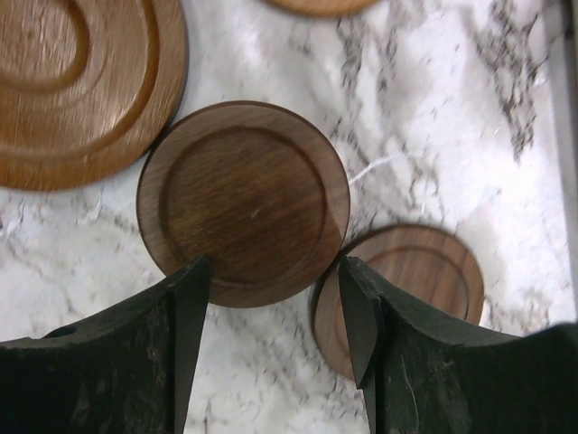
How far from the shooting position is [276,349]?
0.581 feet

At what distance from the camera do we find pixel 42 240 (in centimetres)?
14.7

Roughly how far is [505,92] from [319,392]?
17.3 centimetres

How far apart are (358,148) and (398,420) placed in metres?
0.109

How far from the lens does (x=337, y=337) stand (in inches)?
6.82

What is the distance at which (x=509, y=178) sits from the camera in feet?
0.562

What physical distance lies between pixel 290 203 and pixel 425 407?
0.311ft

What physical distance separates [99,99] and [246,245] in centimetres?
7.8

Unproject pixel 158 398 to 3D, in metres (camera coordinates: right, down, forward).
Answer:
(-0.033, 0.044, 0.087)

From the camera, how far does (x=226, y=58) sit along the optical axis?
0.139m

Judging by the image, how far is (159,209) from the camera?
14.3 cm

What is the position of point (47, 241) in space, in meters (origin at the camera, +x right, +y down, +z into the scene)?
(-0.102, 0.010, 0.148)

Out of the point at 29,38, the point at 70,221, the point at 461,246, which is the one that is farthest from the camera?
the point at 461,246

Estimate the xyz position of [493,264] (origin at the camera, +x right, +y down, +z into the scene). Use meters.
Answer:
(0.105, 0.024, 0.183)

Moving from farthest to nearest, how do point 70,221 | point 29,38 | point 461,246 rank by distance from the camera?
point 461,246 → point 70,221 → point 29,38

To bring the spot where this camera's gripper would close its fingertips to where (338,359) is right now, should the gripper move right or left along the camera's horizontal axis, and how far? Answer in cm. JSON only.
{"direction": "right", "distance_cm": 3.0}

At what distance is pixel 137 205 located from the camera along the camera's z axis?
14.1 cm

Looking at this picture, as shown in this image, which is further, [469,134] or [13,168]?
[469,134]

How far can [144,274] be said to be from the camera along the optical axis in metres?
0.157

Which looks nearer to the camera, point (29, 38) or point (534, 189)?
point (29, 38)

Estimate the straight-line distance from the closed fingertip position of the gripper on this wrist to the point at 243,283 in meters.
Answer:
0.018

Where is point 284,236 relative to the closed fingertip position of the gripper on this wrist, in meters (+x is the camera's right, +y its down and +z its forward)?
(0.004, -0.011, 0.001)

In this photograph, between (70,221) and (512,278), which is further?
(512,278)

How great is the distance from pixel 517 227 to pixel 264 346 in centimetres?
14.1

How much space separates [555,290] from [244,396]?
0.583 ft

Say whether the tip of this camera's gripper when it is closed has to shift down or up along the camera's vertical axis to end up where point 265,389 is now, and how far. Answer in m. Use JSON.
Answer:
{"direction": "down", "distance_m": 0.070}

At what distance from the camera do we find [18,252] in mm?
147
